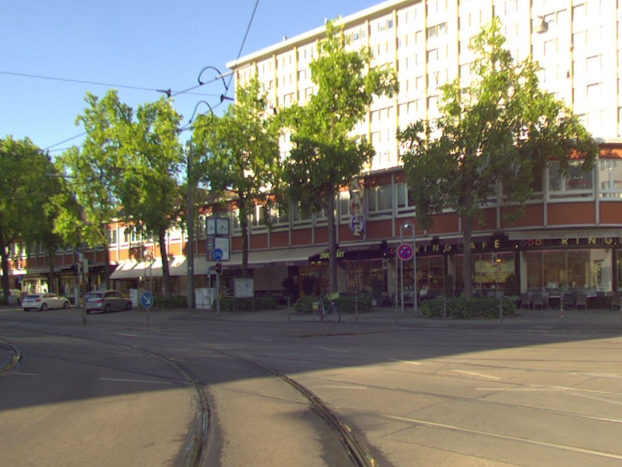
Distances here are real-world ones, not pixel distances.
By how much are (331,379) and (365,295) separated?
95.4 feet

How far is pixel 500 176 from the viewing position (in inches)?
1197

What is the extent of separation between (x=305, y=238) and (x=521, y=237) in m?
15.1

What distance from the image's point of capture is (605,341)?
51.3 ft

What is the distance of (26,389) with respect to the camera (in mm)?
9898

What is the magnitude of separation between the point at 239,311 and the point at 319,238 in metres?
7.07

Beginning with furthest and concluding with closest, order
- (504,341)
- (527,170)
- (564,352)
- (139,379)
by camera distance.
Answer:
(527,170)
(504,341)
(564,352)
(139,379)

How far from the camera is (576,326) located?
21.2 m

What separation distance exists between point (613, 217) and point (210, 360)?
22.4m

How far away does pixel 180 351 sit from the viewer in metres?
15.6

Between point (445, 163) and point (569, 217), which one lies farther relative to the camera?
point (569, 217)

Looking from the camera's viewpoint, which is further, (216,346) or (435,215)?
(435,215)

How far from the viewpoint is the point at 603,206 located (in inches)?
1109

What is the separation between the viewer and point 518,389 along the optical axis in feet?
28.0

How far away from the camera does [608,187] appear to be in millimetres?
28409

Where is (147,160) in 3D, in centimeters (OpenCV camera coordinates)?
(-1105, -475, 4233)

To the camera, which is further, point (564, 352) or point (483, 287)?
point (483, 287)

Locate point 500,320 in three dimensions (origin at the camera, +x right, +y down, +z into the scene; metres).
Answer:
(6.61, 2.94, 20.50)

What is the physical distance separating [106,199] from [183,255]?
8.49m

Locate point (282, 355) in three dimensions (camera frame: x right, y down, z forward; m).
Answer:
(-0.65, 2.74, 13.88)

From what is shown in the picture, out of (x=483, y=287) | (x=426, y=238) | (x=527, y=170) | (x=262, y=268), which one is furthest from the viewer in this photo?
(x=262, y=268)

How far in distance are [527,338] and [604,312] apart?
13.1 m

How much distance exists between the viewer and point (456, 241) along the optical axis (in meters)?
31.9
